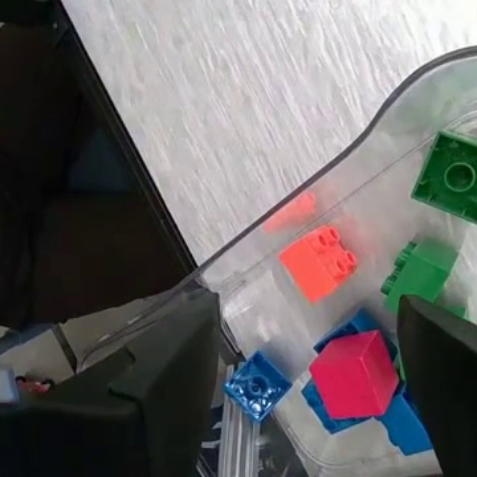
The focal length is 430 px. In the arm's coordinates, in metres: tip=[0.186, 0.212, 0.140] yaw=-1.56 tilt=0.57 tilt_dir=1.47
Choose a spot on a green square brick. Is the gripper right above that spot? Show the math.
Green square brick: pixel (460, 172)
Where the gripper would land: (439, 208)
Offset right in the image ≈ 0.010 m
Offset up in the image ≈ 0.022 m
Image right, in the arm's axes = (cos(yaw), sin(yaw)) = (cos(-1.56), sin(-1.56)) = (0.011, -1.000)
Image up, in the arm's axes = (-sin(yaw), cos(yaw)) = (1.000, 0.011)
Move = offset right × image right + offset up × image up = 0.010 × (0.011, -1.000) + 0.022 × (1.000, 0.011) = (0.022, -0.010) m
Target = tip + move = (0.186, 0.212) + (0.022, -0.010) = (0.208, 0.202) m
Length of the move = √(0.022² + (-0.010)²) = 0.024 m
Lined up (within 0.02 m)? 0.024 ≥ 0.02, so no
